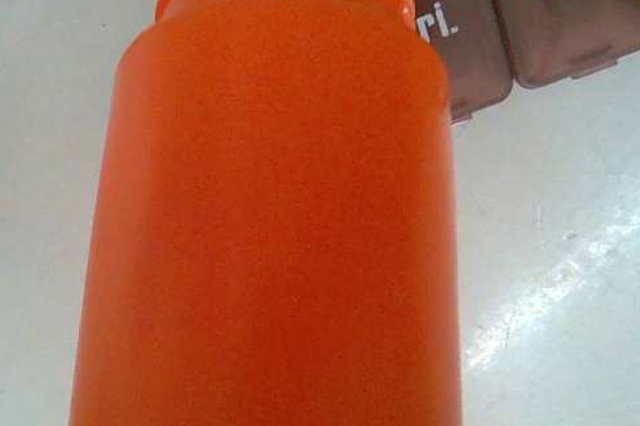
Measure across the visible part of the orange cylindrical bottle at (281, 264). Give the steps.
Physical size ≈ 4.8 cm
Edge pixels: (90, 264), (455, 264)
Apparent size = 455 − 90 = 365 px
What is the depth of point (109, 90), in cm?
14.8
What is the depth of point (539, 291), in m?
0.144
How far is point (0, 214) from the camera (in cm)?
17.2
